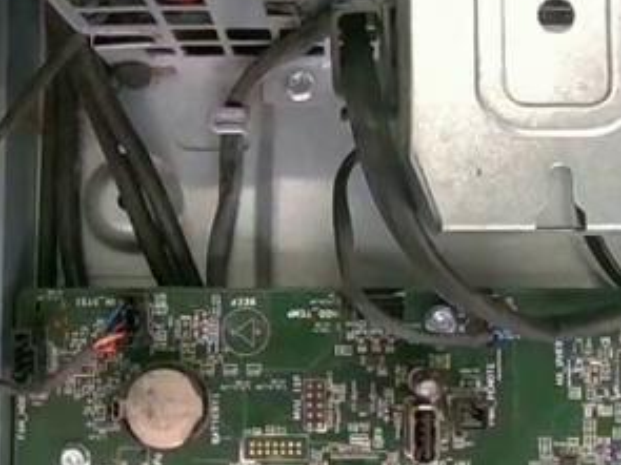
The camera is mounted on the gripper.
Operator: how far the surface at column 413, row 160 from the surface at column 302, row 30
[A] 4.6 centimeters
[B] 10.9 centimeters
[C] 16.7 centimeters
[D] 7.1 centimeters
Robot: D
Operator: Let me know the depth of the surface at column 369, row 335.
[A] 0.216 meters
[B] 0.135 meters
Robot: A
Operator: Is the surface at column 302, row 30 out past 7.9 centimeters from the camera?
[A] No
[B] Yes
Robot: B
